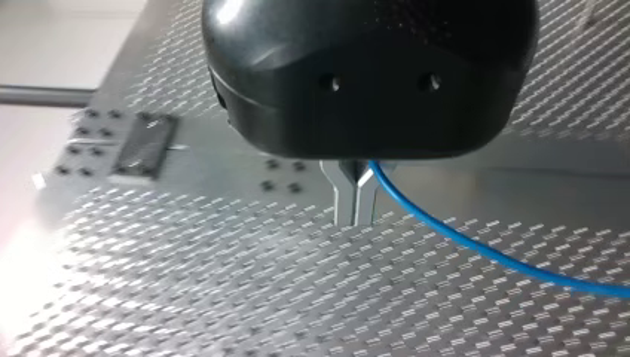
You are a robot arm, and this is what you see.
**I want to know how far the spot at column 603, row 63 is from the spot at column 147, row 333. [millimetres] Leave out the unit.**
598

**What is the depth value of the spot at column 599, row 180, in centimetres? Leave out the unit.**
45.9

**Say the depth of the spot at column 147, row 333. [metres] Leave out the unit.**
0.402

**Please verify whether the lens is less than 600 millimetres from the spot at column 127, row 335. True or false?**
True

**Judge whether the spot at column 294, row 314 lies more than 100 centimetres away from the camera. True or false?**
False

